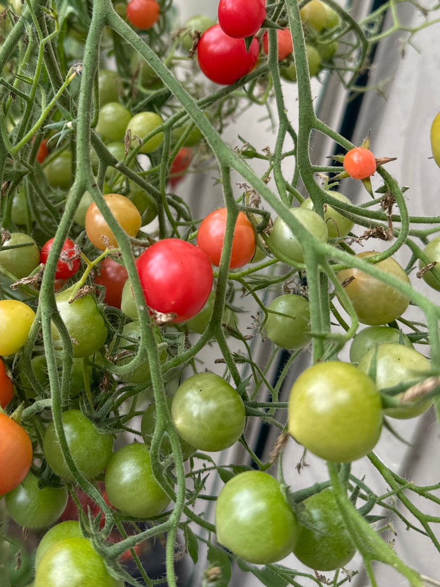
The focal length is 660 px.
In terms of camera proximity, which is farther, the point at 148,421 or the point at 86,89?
the point at 148,421

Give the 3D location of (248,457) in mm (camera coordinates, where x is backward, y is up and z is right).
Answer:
(-856, -203, 34)

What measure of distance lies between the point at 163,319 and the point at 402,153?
0.36 meters

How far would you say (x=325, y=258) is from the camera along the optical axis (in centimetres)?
24

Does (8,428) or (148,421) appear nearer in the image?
(8,428)

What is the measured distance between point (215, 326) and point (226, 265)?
0.11 feet

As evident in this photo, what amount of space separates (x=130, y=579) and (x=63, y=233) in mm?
146

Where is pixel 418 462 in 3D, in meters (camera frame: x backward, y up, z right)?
(-0.59, -0.14, 0.16)

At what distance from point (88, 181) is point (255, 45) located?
7.1 inches

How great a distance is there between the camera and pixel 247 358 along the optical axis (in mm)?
384

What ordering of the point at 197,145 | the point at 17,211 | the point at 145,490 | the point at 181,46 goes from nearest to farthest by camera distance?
1. the point at 145,490
2. the point at 17,211
3. the point at 197,145
4. the point at 181,46

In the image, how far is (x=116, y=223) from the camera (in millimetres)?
244

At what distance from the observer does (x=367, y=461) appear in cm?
67

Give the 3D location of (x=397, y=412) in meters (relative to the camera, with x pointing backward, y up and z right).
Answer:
(-0.23, -0.04, 0.06)

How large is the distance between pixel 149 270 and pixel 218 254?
0.16 ft

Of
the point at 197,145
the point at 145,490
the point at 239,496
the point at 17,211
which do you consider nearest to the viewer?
the point at 239,496

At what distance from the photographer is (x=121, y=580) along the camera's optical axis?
29cm

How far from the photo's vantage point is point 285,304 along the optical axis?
13.5 inches

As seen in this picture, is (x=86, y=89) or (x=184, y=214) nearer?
(x=86, y=89)

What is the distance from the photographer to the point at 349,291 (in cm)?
31

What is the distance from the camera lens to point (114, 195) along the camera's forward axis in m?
0.34

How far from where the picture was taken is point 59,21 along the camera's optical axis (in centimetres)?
33

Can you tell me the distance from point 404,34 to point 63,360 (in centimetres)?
41
